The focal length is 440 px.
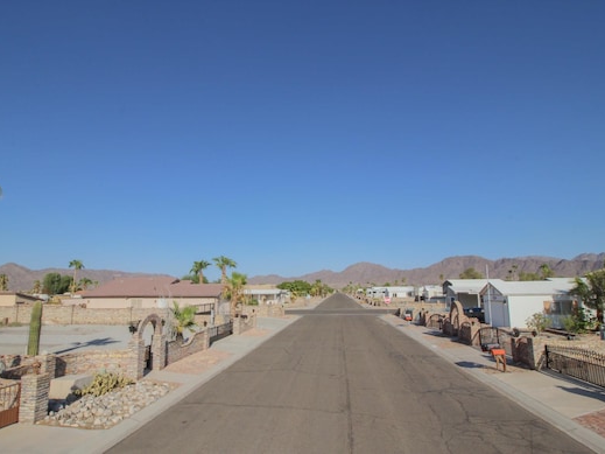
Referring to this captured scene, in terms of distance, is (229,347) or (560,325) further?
(560,325)

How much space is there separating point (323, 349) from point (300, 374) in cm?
733

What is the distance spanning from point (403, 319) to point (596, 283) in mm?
23185

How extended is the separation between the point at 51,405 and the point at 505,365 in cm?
1647

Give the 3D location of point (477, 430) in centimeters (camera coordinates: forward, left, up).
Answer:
(1062, -419, -488)

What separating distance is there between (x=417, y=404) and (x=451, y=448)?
12.1 ft

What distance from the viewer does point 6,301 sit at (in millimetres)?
50056

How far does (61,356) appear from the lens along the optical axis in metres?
17.4

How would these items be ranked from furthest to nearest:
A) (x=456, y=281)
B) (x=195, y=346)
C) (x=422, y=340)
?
1. (x=456, y=281)
2. (x=422, y=340)
3. (x=195, y=346)

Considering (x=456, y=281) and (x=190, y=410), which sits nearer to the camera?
(x=190, y=410)

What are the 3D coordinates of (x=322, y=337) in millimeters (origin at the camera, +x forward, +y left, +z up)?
(30900, -1380, -7832)

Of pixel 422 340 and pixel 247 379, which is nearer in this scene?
pixel 247 379

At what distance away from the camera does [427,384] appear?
1579 cm

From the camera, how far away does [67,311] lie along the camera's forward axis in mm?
44536

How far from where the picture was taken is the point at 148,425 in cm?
1125

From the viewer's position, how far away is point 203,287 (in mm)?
55995

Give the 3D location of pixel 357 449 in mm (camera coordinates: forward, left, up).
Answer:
(9217, -1145, -4681)

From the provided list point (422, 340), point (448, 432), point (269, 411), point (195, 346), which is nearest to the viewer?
point (448, 432)

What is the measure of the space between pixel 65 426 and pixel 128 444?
2.34m

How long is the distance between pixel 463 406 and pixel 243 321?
24.8m

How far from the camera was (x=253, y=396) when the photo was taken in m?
14.1

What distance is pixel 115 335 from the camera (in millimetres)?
34310

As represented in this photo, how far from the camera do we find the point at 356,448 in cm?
929
